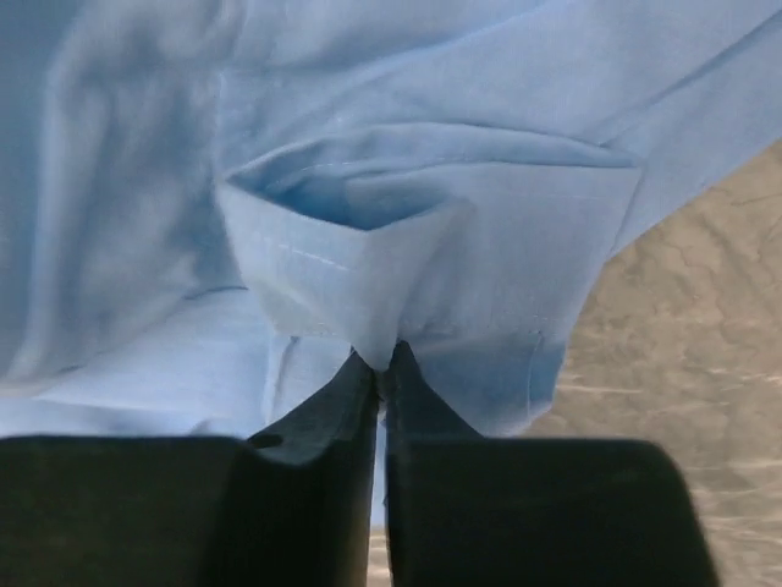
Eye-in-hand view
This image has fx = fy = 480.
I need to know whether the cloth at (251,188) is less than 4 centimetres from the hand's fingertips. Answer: No.
